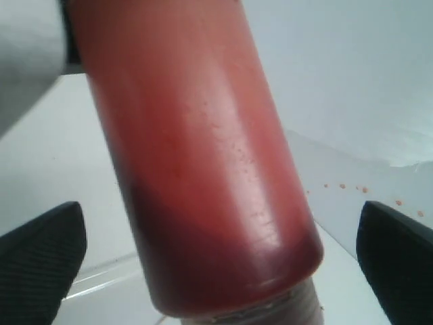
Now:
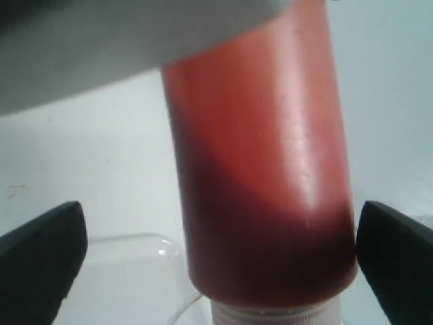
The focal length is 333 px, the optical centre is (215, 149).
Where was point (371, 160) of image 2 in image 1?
[357, 125]
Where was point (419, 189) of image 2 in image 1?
[407, 143]
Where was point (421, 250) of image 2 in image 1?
on the gripper
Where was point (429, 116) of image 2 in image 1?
[400, 71]
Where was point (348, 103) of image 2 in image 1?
[323, 76]
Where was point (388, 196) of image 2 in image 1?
[380, 157]
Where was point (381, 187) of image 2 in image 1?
[372, 149]
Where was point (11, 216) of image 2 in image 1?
hidden
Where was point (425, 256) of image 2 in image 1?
on the gripper
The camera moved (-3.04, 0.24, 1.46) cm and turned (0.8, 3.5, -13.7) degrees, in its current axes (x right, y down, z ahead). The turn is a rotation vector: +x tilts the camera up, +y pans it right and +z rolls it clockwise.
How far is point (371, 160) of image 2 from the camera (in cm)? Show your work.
Match in image 1: (357, 125)
Lens distortion: small
Corrected for the turn = (357, 125) rotated by (-0.8, -3.5, 13.7) degrees = (335, 161)
Shift in x = 335 - 371 = -36 px
Pixels from centre = 335 - 215 = 120 px
Depth = (focal length * move right - pixels from centre * move ahead) / shift = (333 * (-3.04) - 120 * 1.46) / (-36) = (-1012.32 - 175.2) / (-36) = -1187.52 / (-36) = 33.0 cm
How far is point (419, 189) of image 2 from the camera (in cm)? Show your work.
Match in image 1: (407, 143)
Lens distortion: small
Corrected for the turn = (407, 143) rotated by (-0.8, -3.5, 13.7) degrees = (377, 190)
Shift in x = 377 - 419 = -42 px
Pixels from centre = 377 - 215 = 162 px
Depth = (focal length * move right - pixels from centre * move ahead) / shift = (333 * (-3.04) - 162 * 1.46) / (-42) = (-1012.32 - 236.52) / (-42) = -1248.84 / (-42) = 29.7 cm
